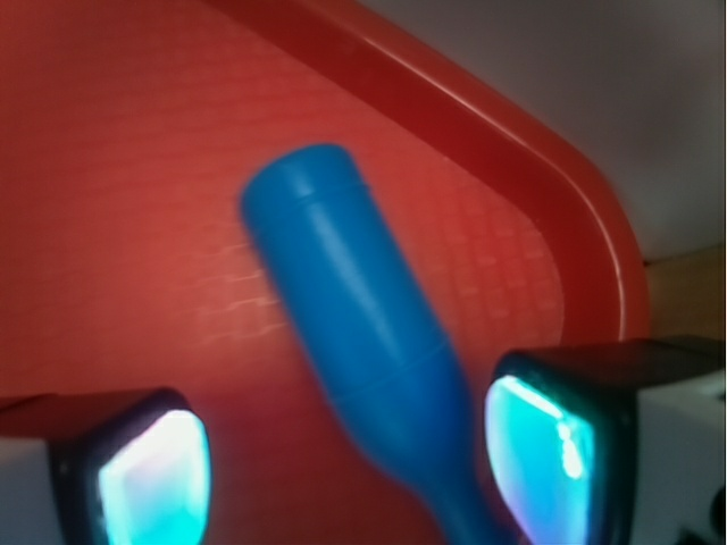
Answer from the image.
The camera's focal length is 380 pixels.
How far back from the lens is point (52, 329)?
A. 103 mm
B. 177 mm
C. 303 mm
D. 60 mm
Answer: A.
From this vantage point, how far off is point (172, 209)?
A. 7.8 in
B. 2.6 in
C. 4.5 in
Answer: C.
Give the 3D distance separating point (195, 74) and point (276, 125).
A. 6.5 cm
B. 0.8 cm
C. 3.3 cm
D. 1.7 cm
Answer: C.
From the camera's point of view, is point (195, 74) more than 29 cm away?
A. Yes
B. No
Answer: B.
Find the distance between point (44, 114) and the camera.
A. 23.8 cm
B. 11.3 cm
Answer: B.
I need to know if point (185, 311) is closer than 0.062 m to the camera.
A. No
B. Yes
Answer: A.
